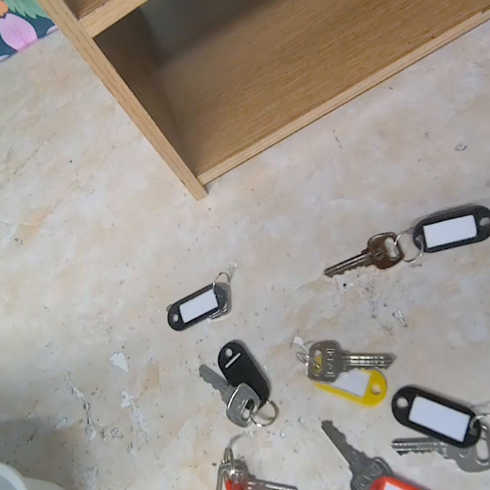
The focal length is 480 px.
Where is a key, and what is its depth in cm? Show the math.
Pixel: (382, 254)
Endpoints: (324, 270), (399, 245)
Size in pixels = √((399 − 324)² + (270 − 245)²) = 79 px
Real size ≈ 5.1 cm
Distance from the camera = focal length × real size ÷ size in pixels = 480 × 5.1 ÷ 79 = 31.0 cm
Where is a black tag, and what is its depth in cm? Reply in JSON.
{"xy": [434, 415], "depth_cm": 27.4}
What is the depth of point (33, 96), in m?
0.544
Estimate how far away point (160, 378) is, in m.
0.352
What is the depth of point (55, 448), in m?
0.366
